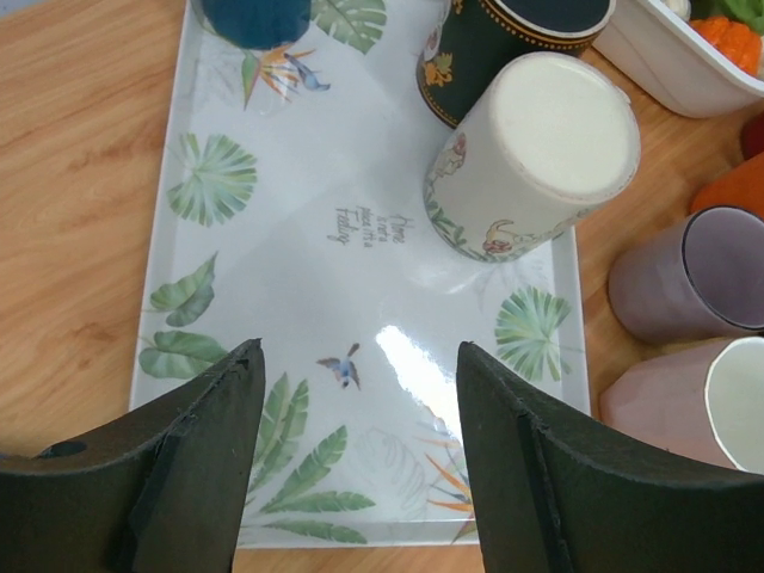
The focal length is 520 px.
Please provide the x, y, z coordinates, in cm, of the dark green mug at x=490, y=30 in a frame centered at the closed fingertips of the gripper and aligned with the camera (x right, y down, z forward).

[8.2, -18.5, 18.0]

